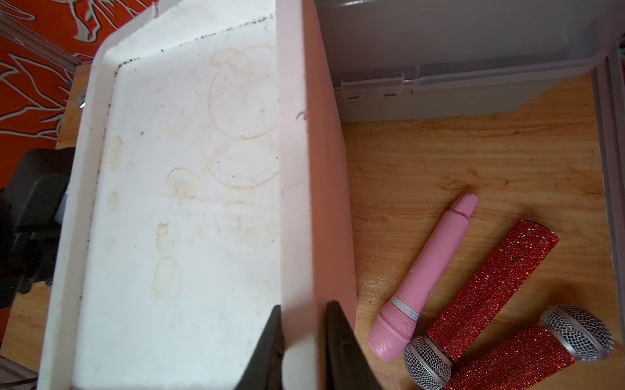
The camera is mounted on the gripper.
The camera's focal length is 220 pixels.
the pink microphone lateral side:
Right.
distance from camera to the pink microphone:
283 millimetres.
